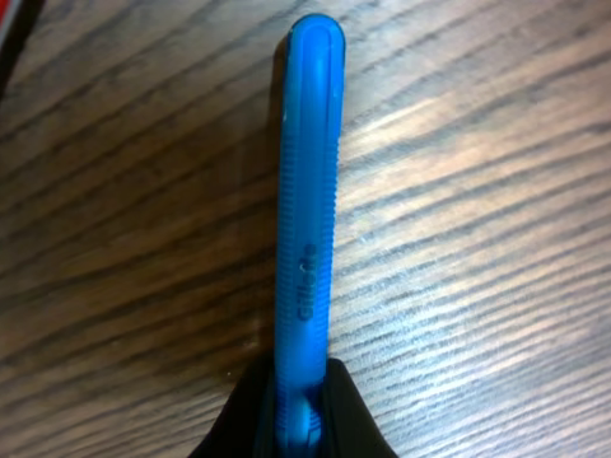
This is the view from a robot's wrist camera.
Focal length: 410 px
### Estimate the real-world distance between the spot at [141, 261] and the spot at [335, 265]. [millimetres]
Around 41 millimetres, point to point.

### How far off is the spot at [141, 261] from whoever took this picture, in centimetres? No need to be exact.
The depth is 8 centimetres.

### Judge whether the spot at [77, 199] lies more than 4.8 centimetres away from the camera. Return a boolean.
true

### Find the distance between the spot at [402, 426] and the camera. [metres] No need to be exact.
It's roughly 0.11 metres from the lens.

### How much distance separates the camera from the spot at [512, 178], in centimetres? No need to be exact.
About 9 centimetres from the camera.

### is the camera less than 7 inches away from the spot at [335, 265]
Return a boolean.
true

